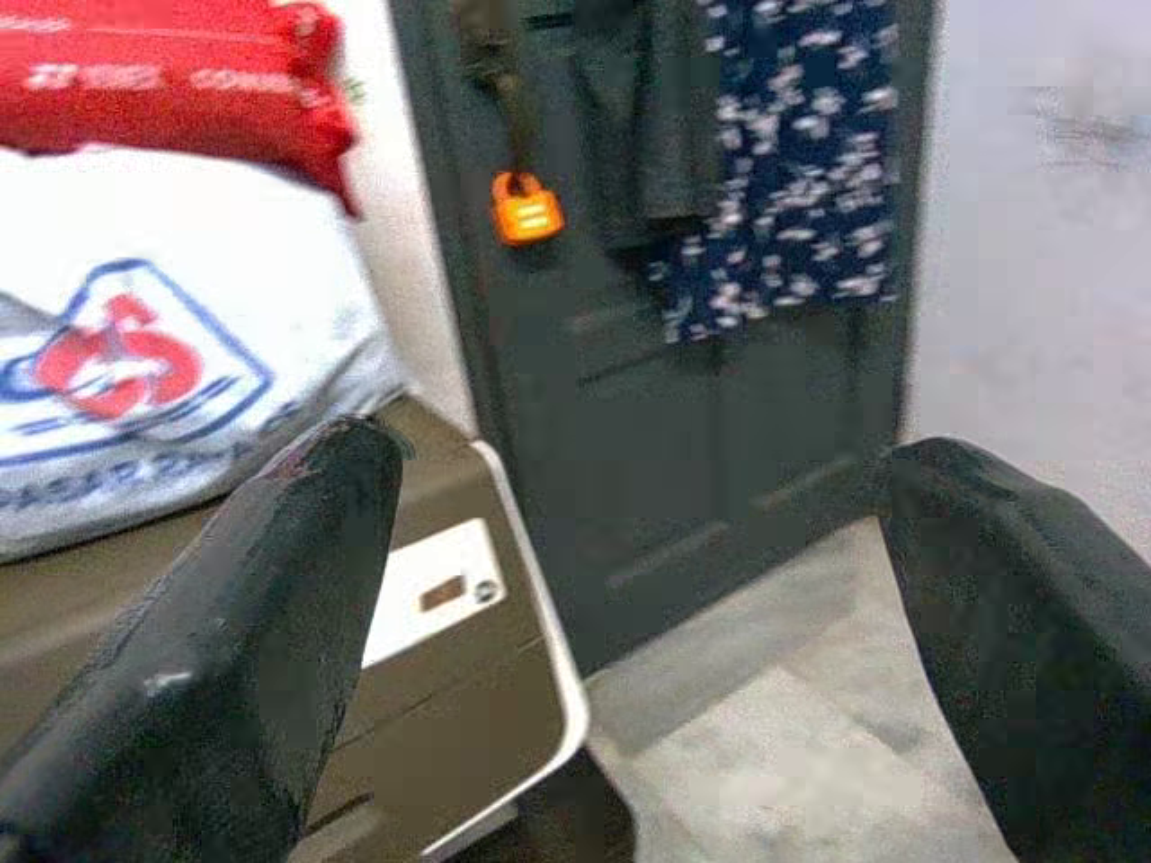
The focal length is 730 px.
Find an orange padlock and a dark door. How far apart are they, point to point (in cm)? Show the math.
Orange padlock: at (524, 205), depth ≈ 80.4 cm
Dark door: at (720, 360), depth ≈ 105.2 cm
Offset in the image plane ≈ 30.3 cm
Depth offset = 105.2 − 80.4 = 24.8 cm
Total distance = √(offset in the image plane² + depth offset²) = √(30.3² + 24.8²) = 39.2 cm
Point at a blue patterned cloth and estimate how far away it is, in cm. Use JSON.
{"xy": [801, 151], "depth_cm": 95.5}
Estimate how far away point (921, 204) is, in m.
1.16
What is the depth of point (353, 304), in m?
0.48
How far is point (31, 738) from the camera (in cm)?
5.4
